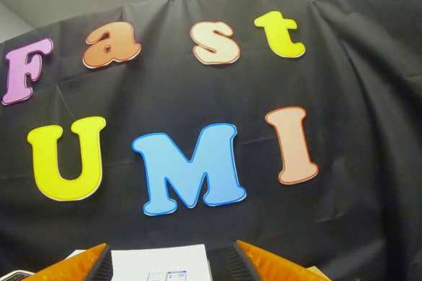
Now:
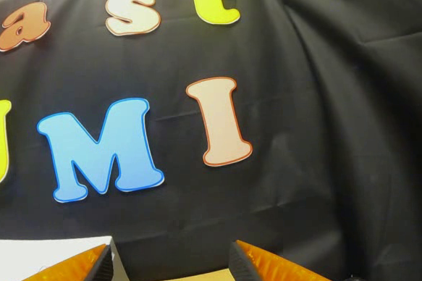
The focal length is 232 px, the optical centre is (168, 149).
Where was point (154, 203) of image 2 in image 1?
[235, 215]
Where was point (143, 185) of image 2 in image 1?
[228, 200]
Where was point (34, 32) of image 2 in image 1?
[125, 53]
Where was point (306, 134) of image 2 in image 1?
[359, 156]
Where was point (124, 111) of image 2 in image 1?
[214, 135]
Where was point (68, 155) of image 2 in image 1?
[161, 172]
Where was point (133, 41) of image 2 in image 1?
[218, 70]
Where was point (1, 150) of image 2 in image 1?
[93, 164]
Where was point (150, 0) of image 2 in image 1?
[228, 31]
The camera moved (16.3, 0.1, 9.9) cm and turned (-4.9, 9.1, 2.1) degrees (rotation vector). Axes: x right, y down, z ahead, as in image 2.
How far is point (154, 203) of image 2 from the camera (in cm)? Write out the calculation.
Same point in image 1: (235, 215)
Lens distortion: too large to triangulate
Estimated depth ≈ 68.7 cm
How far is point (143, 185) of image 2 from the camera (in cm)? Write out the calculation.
Same point in image 1: (228, 200)
Lens distortion: too large to triangulate
Estimated depth ≈ 68.8 cm
